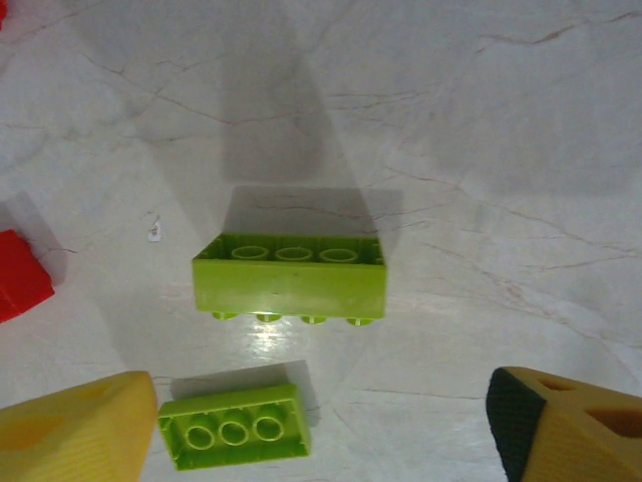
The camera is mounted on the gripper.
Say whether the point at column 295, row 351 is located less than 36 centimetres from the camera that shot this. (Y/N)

Y.

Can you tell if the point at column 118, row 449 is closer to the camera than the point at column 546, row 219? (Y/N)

Y.

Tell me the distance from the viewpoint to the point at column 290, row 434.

About 17.5 centimetres.

